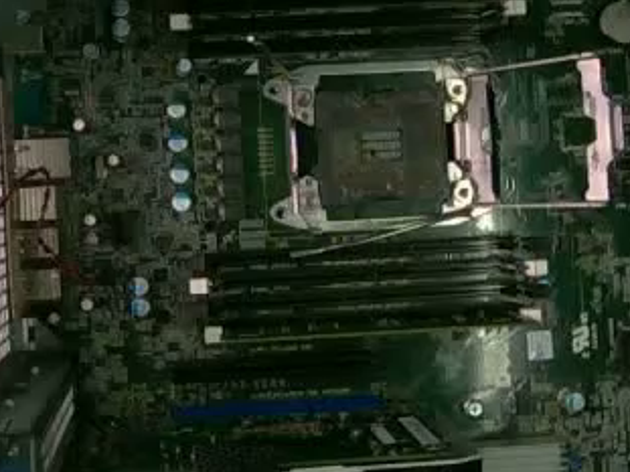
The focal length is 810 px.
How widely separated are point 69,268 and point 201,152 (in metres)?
0.078

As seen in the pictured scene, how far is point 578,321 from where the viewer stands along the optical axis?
0.393 m

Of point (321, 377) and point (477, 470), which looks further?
point (321, 377)

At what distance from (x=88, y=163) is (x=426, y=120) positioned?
0.153m

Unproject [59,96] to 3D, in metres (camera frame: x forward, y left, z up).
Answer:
(0.345, 0.114, 0.062)

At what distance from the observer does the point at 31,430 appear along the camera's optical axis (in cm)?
25.0

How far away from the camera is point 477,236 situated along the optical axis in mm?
381

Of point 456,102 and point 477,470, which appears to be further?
point 456,102

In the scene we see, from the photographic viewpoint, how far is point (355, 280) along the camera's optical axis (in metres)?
0.372

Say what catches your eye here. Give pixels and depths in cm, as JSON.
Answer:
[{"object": "green motherboard", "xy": [154, 258], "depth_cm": 35.7}, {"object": "dark square socket", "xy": [375, 142], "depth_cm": 36.8}]

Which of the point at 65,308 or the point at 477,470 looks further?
the point at 65,308

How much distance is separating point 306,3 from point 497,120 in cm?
10.2

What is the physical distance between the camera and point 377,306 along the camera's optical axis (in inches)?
14.73

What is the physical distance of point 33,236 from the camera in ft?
1.089

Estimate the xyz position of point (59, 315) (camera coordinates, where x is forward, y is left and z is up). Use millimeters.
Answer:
(348, 113, -35)

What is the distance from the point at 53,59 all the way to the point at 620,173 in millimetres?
262

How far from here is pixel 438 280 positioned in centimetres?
37.8

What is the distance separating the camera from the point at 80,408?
354 millimetres
